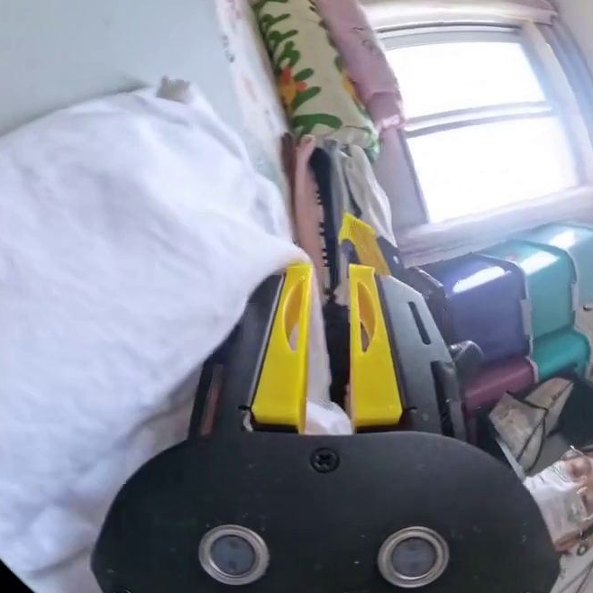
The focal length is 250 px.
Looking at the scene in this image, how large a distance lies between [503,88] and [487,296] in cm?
234.5

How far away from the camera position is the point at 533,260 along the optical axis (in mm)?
1190

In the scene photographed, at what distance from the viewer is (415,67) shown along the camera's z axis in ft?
5.321

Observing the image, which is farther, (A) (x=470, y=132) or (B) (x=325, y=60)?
(A) (x=470, y=132)

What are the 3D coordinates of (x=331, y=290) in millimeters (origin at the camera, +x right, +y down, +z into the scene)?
(92, -15, 672)

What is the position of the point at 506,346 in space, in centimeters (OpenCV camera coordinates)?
(134.2, 37.7, 128.8)

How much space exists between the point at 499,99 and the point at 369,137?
6.698ft

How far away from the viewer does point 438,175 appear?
6.260 ft

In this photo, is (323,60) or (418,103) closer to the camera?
(323,60)

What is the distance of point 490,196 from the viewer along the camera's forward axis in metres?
1.816

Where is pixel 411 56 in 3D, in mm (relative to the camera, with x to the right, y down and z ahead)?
(1066, -2345, 1590)

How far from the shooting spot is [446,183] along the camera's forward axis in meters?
1.905

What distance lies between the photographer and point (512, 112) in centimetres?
147.2

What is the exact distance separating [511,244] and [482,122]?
1.291 m

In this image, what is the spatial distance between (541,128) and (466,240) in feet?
5.881

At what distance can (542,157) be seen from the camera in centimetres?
153.2

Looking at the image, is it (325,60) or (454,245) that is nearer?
(325,60)

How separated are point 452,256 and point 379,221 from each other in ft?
4.411

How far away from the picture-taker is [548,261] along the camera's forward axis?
3.577 feet

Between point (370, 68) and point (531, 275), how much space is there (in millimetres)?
1571

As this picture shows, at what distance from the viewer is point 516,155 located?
162.6 cm
